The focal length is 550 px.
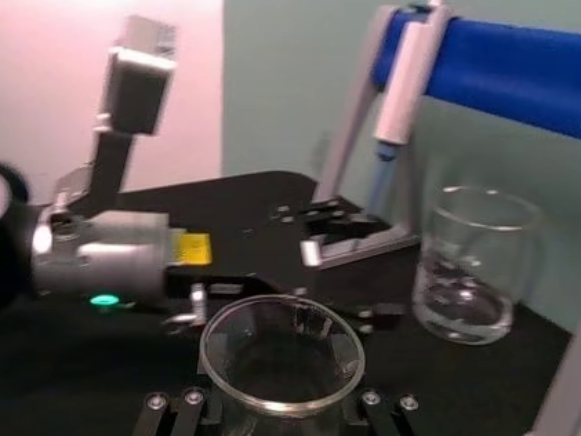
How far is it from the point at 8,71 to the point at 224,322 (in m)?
0.89

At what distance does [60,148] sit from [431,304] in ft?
2.48

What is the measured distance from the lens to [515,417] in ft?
1.38

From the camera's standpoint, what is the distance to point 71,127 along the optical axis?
967 mm

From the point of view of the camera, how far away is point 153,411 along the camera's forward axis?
0.14 metres

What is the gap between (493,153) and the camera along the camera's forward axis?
569mm

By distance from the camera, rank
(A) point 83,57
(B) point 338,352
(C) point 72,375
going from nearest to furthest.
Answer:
(B) point 338,352, (C) point 72,375, (A) point 83,57

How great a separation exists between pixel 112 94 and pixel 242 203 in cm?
50.7

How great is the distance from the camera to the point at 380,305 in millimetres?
347

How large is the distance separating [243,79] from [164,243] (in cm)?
71.6

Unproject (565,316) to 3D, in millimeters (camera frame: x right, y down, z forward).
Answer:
(257, 92, 533)

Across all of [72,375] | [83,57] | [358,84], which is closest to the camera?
[72,375]

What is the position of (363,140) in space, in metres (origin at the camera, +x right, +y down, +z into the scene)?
(0.097, -0.105, 0.727)

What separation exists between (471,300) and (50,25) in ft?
2.59

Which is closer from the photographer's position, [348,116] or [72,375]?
[72,375]

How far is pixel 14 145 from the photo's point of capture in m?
0.93

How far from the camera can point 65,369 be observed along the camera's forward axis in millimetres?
424

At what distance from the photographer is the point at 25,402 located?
0.39m

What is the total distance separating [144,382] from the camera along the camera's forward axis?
1.371ft

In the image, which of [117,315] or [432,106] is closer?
[117,315]

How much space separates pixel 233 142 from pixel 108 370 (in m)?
0.70

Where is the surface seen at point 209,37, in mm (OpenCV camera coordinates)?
(-156, -345, 1013)

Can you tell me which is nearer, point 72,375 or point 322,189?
point 72,375
